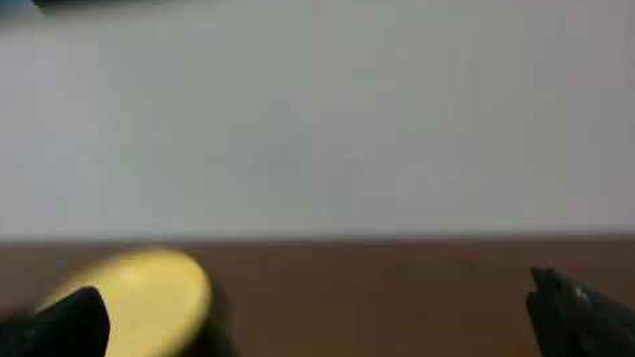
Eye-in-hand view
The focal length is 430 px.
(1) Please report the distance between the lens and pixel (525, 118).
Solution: About 0.552 metres.
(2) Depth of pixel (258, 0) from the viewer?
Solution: About 0.552 metres.
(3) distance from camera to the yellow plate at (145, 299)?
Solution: About 0.494 metres.
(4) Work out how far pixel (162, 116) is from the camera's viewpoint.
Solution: About 0.623 metres.
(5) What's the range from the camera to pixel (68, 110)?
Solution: About 0.642 metres.
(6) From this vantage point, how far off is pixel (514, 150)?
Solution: About 0.567 metres.
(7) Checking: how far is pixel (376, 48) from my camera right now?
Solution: About 0.549 metres.
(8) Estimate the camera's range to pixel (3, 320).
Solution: About 0.518 metres.
